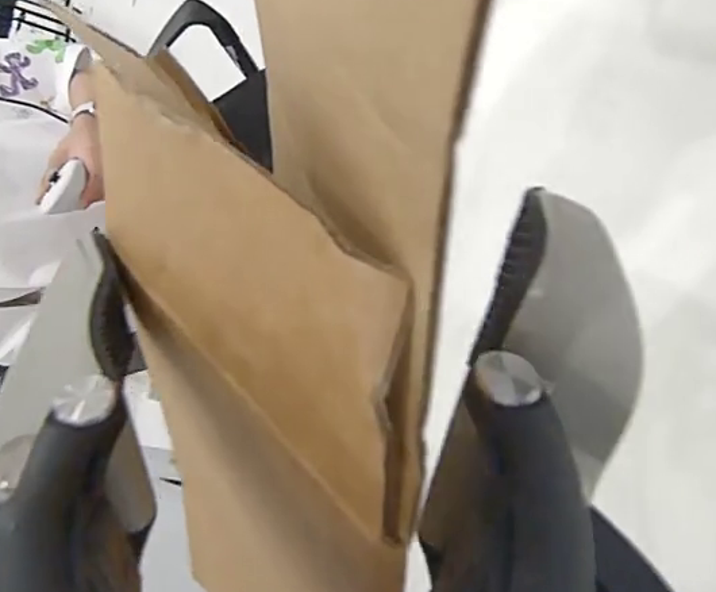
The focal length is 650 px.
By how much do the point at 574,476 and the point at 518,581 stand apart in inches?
0.63

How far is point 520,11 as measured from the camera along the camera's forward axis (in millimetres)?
336

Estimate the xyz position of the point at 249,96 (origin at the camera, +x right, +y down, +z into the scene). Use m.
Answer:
(-0.137, -0.246, 0.761)

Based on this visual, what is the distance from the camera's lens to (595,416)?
89 mm

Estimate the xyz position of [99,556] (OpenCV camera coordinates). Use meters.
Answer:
(-0.030, 0.029, 0.073)

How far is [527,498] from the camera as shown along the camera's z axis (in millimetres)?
74

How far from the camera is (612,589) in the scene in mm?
77

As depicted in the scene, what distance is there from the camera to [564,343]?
0.296 feet

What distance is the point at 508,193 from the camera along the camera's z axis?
0.336 m

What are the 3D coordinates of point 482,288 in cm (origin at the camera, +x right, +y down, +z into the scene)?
(6.4, -0.5, 34.6)

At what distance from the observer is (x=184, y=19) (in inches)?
34.27

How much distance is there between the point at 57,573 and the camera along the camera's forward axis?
0.065 m

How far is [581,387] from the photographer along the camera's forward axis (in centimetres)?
8.9
